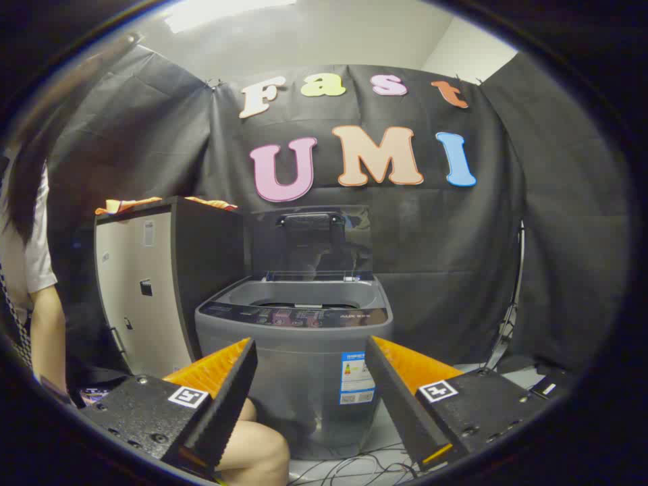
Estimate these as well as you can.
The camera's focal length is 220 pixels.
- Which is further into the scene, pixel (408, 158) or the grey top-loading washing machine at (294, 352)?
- Pixel (408, 158) sits farther back.
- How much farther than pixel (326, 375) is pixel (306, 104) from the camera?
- Around 513 millimeters deeper.
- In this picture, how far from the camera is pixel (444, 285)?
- Pixel (444, 285) sits about 801 millimeters away.
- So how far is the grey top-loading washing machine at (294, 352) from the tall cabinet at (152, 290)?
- Around 333 millimeters, point to point.
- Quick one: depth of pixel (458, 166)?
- Around 792 millimeters.
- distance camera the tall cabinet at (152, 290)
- The camera is 360 millimeters from the tall cabinet at (152, 290).
